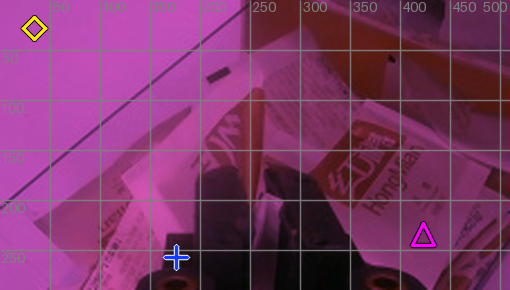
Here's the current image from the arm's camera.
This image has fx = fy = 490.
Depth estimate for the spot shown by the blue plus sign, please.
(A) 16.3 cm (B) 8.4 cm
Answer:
B
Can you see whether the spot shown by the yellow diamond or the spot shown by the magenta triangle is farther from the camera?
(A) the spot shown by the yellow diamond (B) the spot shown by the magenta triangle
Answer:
A
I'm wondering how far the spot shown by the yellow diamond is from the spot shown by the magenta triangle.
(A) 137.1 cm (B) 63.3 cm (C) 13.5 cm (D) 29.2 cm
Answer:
D
